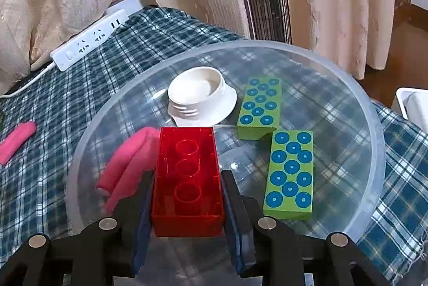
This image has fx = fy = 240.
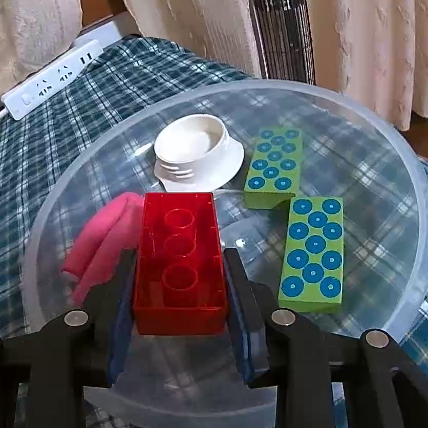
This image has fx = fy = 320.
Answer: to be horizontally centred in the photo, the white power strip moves right.
